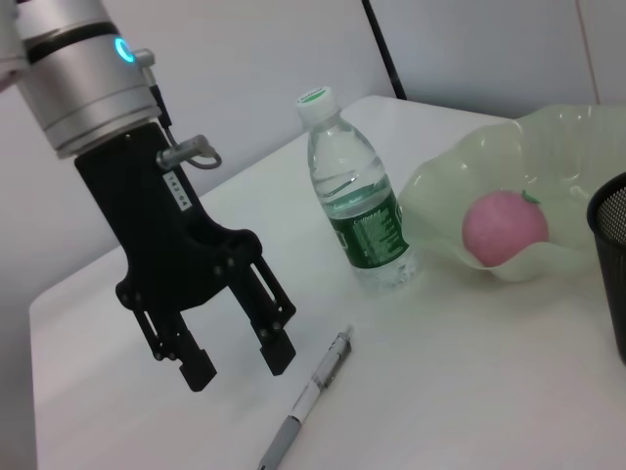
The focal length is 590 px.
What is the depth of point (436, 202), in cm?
53.5
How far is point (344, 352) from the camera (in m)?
0.466
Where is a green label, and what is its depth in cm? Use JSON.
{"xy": [373, 238], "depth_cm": 48.1}
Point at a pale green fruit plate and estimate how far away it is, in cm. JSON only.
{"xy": [548, 165], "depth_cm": 53.9}
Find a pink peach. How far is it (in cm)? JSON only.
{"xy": [504, 224], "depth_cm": 43.4}
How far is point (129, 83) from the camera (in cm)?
33.0
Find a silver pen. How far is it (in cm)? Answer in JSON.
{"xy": [310, 394], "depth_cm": 44.1}
